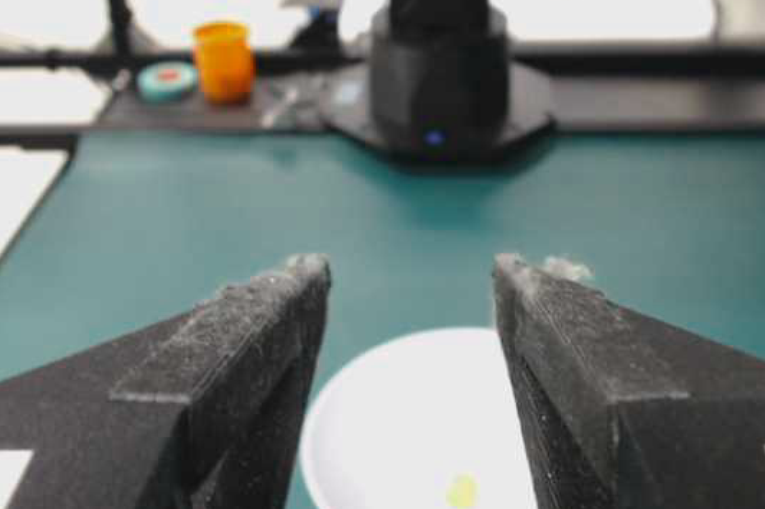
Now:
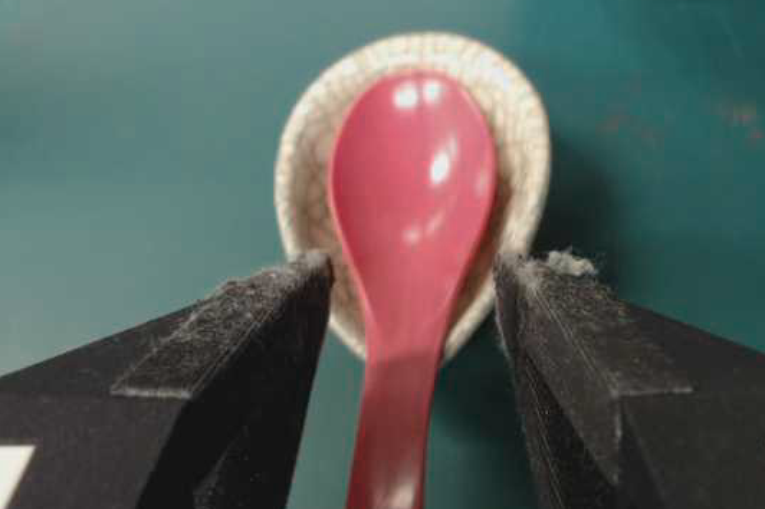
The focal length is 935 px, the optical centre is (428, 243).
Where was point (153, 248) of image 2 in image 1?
out of view
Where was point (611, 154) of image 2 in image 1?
out of view
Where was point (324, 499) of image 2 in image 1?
out of view
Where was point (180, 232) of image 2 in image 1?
out of view
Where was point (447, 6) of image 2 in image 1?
out of view
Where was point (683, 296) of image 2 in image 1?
out of view
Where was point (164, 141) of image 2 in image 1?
out of view
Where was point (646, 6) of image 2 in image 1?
out of view
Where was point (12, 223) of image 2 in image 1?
out of view
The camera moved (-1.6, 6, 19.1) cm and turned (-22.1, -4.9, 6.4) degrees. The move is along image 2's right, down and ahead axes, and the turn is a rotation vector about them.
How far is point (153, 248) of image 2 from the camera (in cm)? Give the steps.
In image 1: out of view, so can't triangulate
Estimated depth ≈ 24.3 cm
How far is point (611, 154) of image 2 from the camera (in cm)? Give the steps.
In image 1: out of view, so can't triangulate
Estimated depth ≈ 23.5 cm
